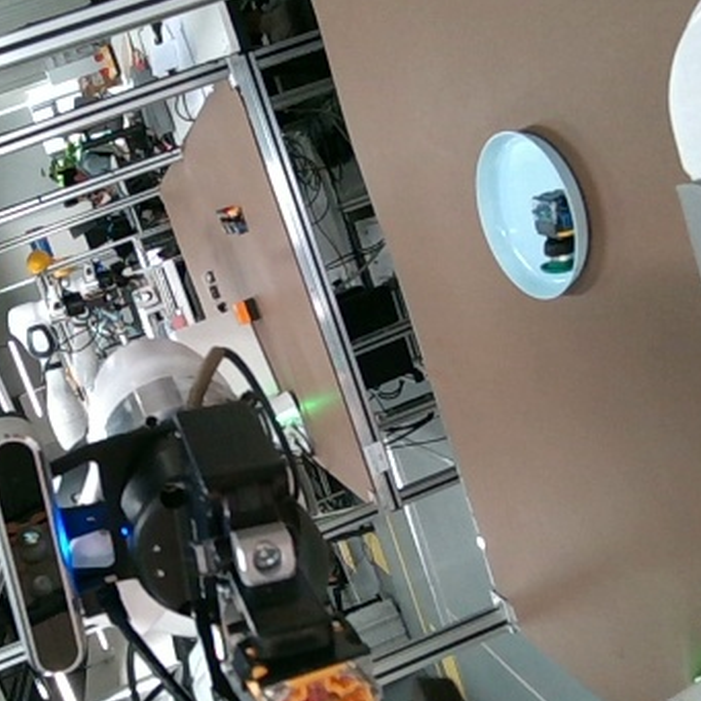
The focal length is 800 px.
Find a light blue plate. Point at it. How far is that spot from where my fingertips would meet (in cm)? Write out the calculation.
Where the fingertips would meet: pixel (183, 694), depth ≈ 16.4 cm
Light blue plate: pixel (521, 165), depth ≈ 84.0 cm
Forward = object depth − fingertip depth = 84.0 − 16.4 = 67.6 cm
Right of the fingertips ≈ 31.4 cm
Down from the fingertips ≈ -31.3 cm
Distance = √(forward² + right² + down²) = √(67.6² + 31.4² + (-31.3)²) = 80.8 cm
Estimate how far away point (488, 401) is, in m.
1.176
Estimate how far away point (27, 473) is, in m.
0.333
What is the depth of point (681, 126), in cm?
41.4
